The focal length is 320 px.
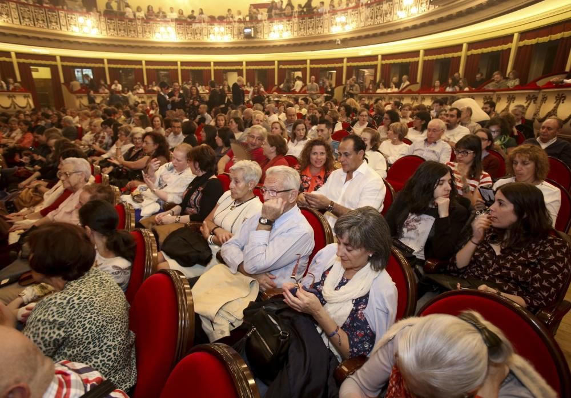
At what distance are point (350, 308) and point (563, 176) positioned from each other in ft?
10.7

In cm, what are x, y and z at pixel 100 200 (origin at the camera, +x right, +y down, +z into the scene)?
(-108, 1, 189)

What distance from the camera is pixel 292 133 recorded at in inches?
199

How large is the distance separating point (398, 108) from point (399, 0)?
18.7ft

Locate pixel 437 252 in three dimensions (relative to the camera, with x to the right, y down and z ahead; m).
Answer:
(0.98, 0.35, 2.09)

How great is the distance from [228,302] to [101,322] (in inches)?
24.4

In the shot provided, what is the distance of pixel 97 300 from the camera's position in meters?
1.24

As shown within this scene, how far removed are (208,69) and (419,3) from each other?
13285 mm

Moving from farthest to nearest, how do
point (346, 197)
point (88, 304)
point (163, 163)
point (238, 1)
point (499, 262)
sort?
point (238, 1)
point (163, 163)
point (346, 197)
point (499, 262)
point (88, 304)

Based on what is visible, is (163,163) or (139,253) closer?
(139,253)

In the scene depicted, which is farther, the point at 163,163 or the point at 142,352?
the point at 163,163

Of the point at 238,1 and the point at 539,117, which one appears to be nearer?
the point at 539,117

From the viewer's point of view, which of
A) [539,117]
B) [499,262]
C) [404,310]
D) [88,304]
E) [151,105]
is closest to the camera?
[88,304]

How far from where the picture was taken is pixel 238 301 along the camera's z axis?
172 centimetres

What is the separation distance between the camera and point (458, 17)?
9.80m

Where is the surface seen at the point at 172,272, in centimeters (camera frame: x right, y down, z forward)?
(-48, 31, 137)

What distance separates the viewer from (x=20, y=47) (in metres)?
15.4

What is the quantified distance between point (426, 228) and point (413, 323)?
1258mm

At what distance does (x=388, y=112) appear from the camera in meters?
5.61

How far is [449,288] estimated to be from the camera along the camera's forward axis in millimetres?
1781

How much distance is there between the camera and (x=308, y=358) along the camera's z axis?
3.93 ft

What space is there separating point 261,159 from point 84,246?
277 centimetres

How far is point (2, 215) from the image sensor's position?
323cm
